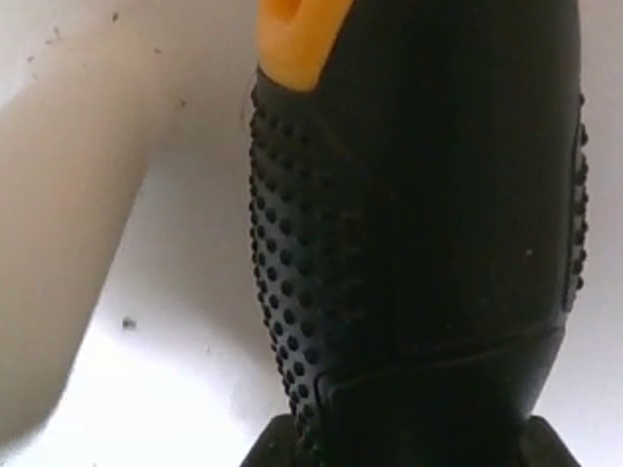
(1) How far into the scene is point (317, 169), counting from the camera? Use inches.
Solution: In camera coordinates, point (317, 169) has a depth of 3.0in.
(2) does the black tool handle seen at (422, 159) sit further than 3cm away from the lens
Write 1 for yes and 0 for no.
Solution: 1
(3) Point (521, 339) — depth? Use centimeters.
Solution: Measured from the camera, point (521, 339) is 7.6cm away.
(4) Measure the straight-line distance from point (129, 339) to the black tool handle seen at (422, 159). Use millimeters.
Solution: Measured in 3D, the distance from point (129, 339) to the black tool handle seen at (422, 159) is 68mm.
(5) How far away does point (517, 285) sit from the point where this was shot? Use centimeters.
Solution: From the viewpoint of this photo, point (517, 285) is 7.4cm away.
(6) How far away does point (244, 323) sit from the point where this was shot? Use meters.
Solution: From the viewpoint of this photo, point (244, 323) is 0.122m away.
